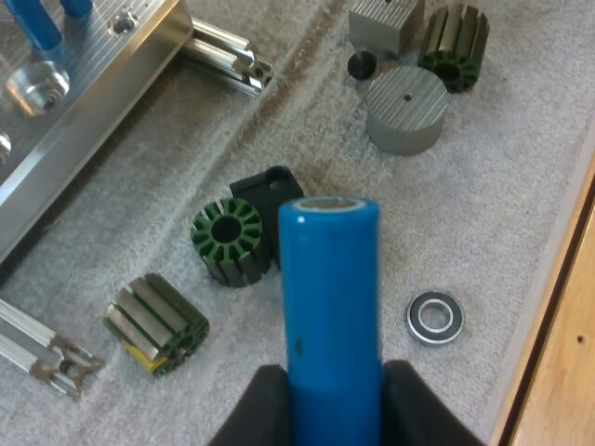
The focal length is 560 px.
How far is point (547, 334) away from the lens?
31.4cm

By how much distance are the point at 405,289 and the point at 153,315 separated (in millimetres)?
141

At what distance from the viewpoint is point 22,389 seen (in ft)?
1.055

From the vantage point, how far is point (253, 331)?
1.069 ft

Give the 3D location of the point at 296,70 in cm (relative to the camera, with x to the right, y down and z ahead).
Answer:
(-0.9, -11.6, 40.3)

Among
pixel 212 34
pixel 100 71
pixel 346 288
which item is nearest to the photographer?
pixel 346 288

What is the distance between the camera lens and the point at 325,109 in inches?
15.25

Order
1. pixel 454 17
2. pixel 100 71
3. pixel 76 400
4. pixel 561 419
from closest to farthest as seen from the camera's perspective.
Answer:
1. pixel 561 419
2. pixel 76 400
3. pixel 100 71
4. pixel 454 17

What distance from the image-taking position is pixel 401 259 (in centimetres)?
33.7

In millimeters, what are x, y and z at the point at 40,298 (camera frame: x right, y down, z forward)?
(-162, 39, 345)

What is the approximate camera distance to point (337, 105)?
1.273 feet

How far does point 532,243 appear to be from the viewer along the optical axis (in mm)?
335

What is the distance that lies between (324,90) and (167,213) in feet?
0.449

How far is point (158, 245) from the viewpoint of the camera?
353mm

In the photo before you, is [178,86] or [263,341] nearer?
[263,341]

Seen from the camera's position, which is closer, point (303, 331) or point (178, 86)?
point (303, 331)

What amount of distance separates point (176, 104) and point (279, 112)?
0.074m

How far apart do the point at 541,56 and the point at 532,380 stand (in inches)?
8.75

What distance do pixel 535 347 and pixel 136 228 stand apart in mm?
247

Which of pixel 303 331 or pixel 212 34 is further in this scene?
pixel 212 34

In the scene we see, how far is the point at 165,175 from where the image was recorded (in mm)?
375

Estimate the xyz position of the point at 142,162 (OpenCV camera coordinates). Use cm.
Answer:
(-11.1, -4.8, 38.0)

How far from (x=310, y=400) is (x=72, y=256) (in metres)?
0.303
